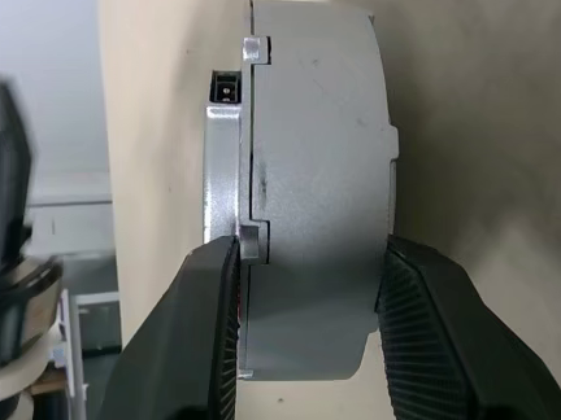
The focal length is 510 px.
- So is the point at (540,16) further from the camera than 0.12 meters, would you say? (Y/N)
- N
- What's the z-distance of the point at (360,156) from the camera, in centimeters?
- Maybe 8.9 centimeters.
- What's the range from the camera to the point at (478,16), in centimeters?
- 10.6 centimeters, roughly.
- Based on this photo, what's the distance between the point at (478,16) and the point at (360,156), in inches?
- Around 1.7 inches, point to point.
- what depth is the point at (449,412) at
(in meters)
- The point at (449,412) sits about 0.066 meters away.
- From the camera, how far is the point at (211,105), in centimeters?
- About 9.6 centimeters from the camera.
